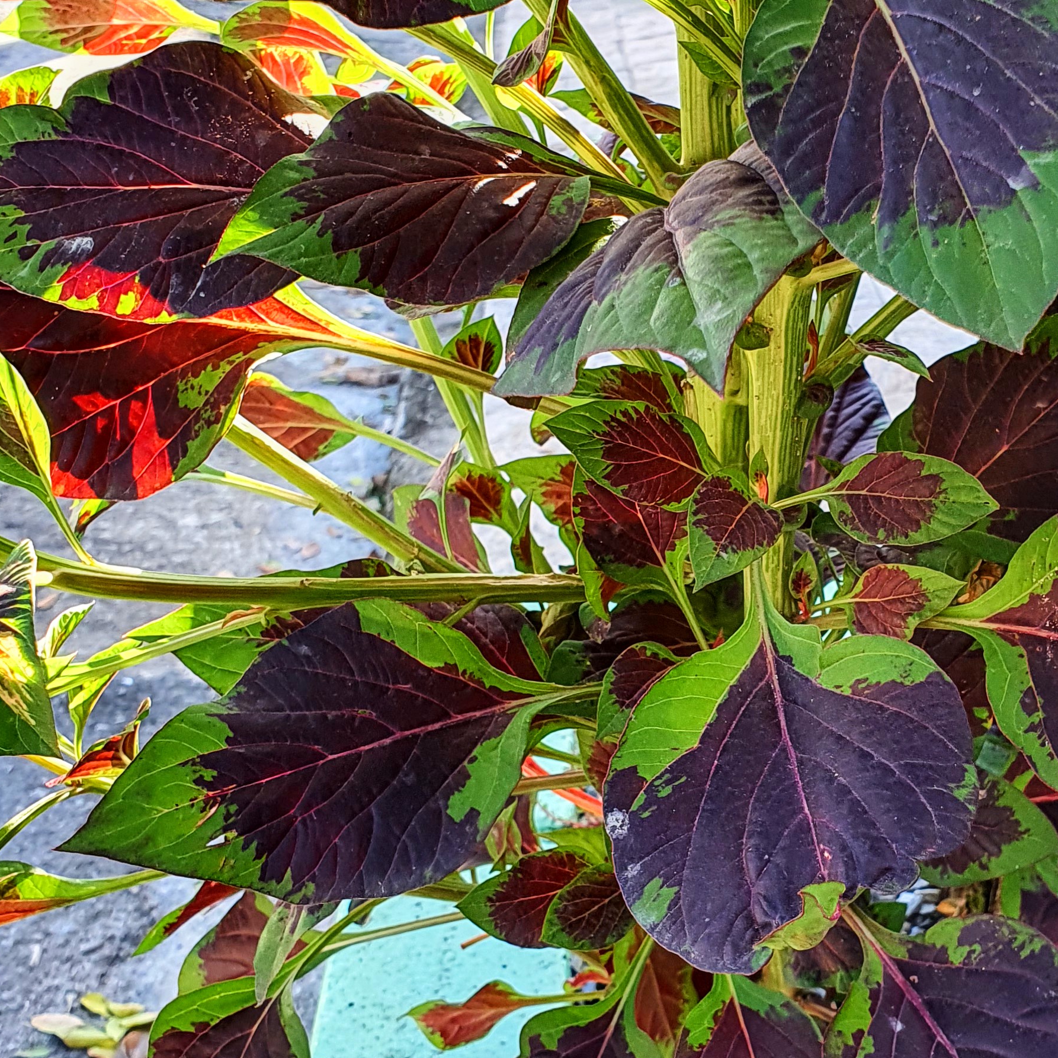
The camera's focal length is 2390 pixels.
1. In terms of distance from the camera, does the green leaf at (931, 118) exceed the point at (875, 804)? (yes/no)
no
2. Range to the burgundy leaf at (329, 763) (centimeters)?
approximately 73 cm
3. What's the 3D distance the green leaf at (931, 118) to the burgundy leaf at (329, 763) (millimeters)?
approximately 289 mm
